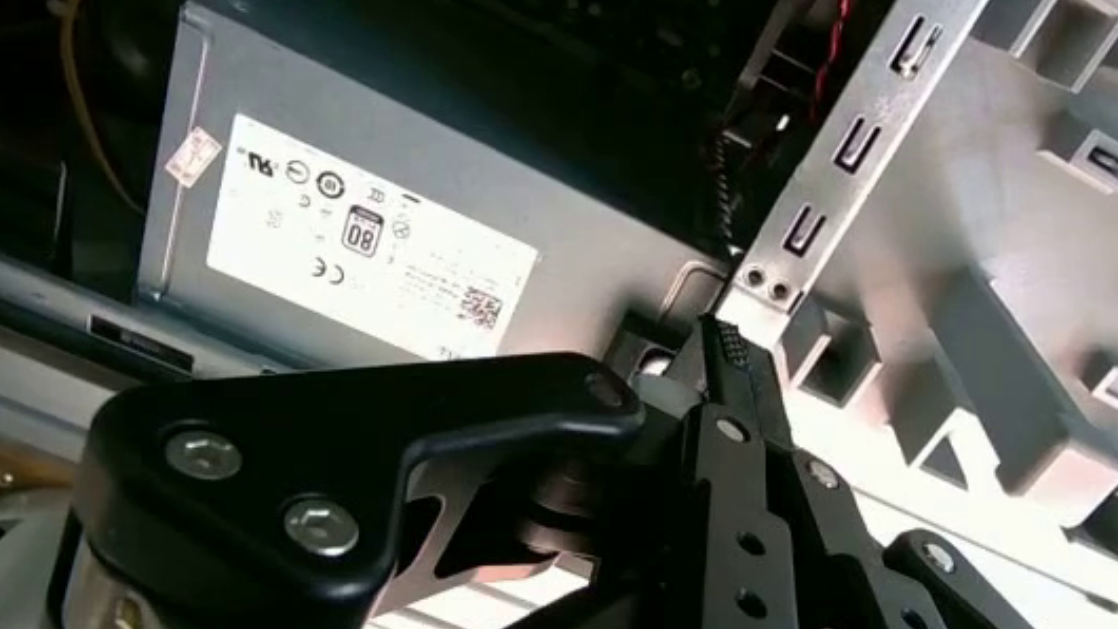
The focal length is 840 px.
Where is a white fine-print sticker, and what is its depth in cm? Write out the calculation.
Pixel: (323, 235)
Endpoints: (220, 188), (509, 317)
Span in pixels = √((509 - 220)² + (317 - 188)²) = 316 px
True span ≈ 7.7 cm
Depth = focal length × true span / span in pixels = 840 × 7.7 / 316 = 20.5 cm
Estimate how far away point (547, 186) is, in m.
0.20
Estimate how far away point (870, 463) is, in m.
0.43
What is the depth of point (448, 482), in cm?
9.8
